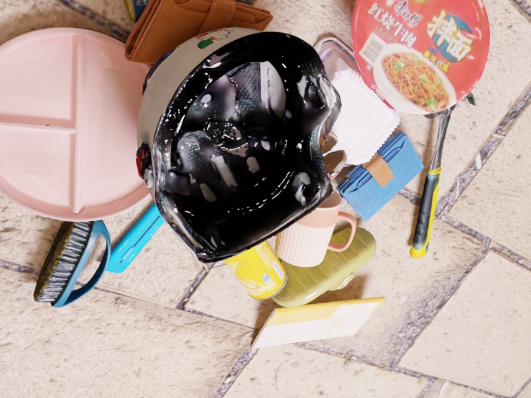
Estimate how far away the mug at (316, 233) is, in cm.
84.9
